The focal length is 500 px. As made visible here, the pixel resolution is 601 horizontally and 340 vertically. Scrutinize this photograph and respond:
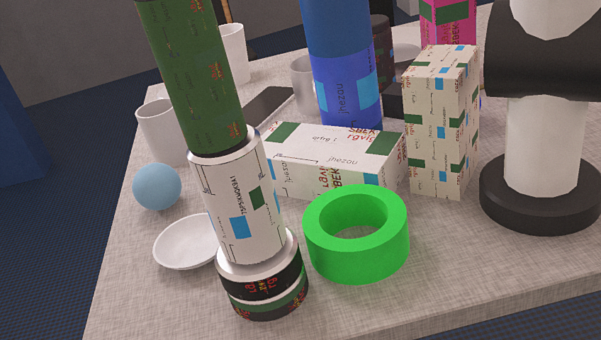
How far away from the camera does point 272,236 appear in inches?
18.16

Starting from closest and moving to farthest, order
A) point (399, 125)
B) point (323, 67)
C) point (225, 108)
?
point (225, 108) < point (323, 67) < point (399, 125)

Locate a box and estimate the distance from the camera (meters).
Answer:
(442,119), 0.544 meters

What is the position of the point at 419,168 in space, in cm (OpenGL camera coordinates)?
(14.3, 0.2, -59.8)

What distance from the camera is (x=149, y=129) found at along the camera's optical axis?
29.99 inches

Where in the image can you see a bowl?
(186, 243)

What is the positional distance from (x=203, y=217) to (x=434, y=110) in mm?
314

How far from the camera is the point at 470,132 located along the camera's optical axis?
1.945 feet

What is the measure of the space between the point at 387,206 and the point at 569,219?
183mm

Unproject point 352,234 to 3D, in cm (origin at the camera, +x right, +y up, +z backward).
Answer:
(6.1, -7.6, -58.4)

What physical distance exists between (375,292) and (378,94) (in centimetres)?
30.1

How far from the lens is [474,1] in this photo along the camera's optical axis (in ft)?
2.472

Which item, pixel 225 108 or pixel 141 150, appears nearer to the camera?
pixel 225 108

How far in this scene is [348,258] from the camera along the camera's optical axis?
498 millimetres

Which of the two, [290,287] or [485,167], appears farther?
[485,167]

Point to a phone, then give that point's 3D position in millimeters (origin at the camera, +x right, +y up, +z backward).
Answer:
(266, 105), at (-61, 116, -901)

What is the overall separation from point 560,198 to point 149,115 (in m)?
0.602

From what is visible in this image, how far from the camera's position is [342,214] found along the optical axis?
22.97 inches

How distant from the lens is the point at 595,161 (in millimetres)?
610

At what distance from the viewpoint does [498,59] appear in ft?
1.484

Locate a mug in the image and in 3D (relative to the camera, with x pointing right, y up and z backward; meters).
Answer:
(162, 132), at (-0.212, 0.058, -0.764)
